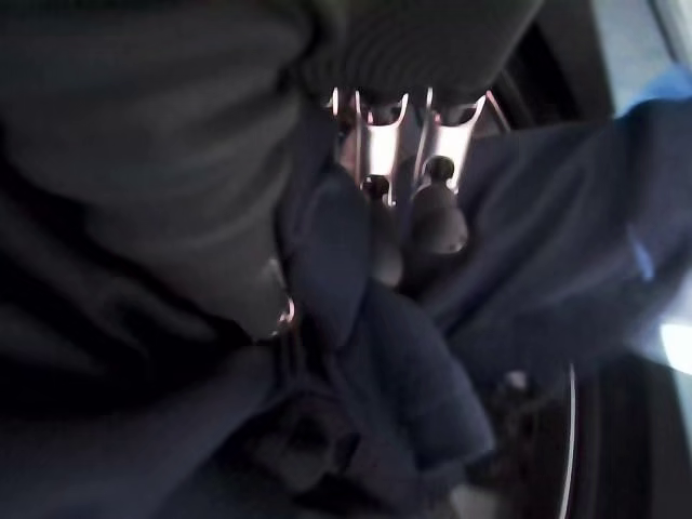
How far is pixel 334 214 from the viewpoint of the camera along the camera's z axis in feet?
0.297

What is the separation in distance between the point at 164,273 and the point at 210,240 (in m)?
0.014

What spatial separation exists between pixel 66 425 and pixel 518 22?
0.113 metres

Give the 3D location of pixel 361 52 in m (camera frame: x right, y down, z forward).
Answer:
(0.006, -0.040, 0.062)

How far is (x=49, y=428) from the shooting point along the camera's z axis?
0.066m

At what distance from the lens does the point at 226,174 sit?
6.0 cm

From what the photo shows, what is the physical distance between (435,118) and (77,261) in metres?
0.095

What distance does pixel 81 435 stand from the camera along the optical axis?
0.067 meters

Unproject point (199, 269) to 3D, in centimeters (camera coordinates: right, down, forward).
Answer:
(-2.8, -0.1, 7.3)

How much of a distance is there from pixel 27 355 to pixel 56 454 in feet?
0.069

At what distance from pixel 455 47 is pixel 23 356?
10.4 cm

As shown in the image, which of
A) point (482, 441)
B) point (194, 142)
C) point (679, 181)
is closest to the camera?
point (194, 142)

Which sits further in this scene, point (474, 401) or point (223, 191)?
point (474, 401)

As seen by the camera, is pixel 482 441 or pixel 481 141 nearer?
pixel 482 441

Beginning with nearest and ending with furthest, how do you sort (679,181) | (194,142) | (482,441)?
(194,142), (482,441), (679,181)

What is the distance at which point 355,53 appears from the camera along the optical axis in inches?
2.45

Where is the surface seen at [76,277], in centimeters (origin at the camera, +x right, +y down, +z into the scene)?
(-5.4, 0.0, 7.3)

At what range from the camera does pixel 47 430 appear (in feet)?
0.215

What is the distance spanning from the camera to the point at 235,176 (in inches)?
2.46

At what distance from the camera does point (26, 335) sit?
6.9 cm

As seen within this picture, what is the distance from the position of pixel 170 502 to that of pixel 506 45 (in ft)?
0.392

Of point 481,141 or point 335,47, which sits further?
point 481,141

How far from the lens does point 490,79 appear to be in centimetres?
7.2
